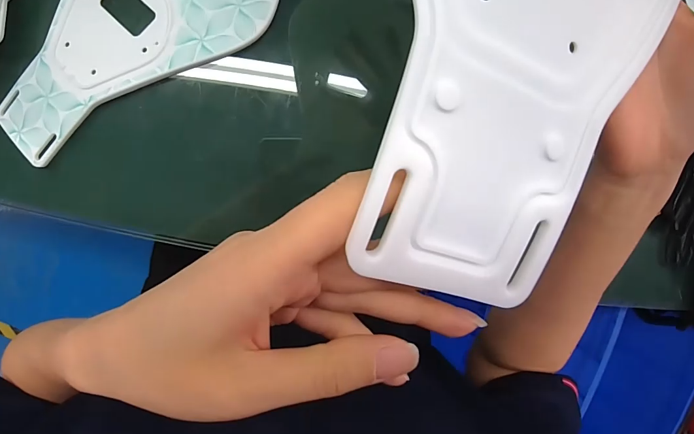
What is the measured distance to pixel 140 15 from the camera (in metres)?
0.24

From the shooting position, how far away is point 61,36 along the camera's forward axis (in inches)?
8.85

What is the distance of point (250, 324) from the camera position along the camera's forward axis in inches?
4.30

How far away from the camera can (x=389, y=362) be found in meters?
0.12

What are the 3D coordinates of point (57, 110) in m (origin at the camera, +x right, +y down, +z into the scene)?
(-0.211, -0.081, 0.233)

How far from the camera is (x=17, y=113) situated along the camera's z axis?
225 mm

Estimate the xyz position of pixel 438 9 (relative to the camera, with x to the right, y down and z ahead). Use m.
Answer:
(0.027, -0.053, 0.094)

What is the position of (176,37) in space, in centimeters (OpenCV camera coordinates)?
(-11.5, -12.9, 24.6)

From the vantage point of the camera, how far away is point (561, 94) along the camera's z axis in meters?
0.11

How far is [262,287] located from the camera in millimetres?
107

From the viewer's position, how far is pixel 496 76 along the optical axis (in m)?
0.10

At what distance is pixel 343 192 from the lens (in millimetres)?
116
